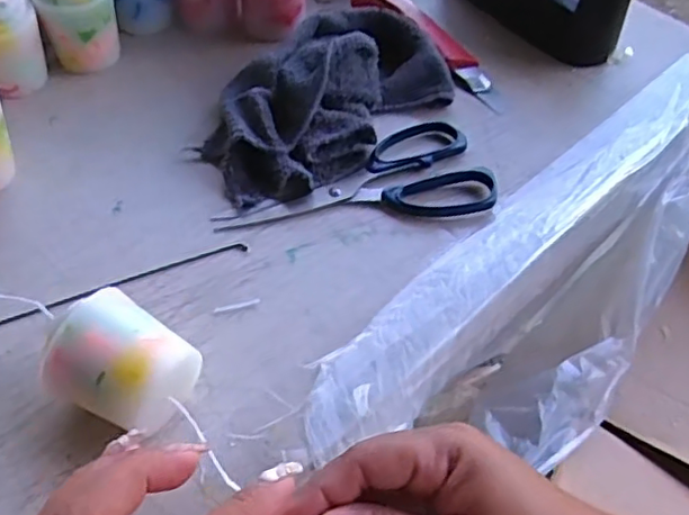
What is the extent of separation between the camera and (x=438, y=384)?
40.4 cm

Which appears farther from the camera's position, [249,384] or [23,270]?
[23,270]

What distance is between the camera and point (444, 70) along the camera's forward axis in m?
0.526

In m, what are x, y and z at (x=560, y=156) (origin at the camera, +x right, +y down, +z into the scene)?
(0.153, -0.072, 0.488)

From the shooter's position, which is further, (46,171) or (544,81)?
(544,81)

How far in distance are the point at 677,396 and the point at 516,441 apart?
0.138 metres

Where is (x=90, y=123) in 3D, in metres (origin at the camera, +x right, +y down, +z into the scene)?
(-0.184, -0.097, 0.495)

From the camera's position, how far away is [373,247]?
431 millimetres

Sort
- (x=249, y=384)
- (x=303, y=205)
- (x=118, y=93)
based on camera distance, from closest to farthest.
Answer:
(x=249, y=384), (x=303, y=205), (x=118, y=93)

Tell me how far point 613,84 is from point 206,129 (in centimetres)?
32.4

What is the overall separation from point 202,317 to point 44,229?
0.126 m

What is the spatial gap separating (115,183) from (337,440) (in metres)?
0.233

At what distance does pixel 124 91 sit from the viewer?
0.520 m

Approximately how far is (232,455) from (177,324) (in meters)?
0.088

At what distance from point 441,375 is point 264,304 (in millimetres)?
112

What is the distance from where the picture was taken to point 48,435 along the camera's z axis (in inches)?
13.37

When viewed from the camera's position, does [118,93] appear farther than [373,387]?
Yes

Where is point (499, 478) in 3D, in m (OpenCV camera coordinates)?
(0.058, 0.083, 0.258)

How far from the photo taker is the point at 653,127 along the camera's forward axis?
20.29 inches

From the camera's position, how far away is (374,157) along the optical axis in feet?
1.555

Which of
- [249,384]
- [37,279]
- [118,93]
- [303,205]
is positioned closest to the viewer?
[249,384]

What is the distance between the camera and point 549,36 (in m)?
0.563

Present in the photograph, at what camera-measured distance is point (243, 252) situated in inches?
16.69
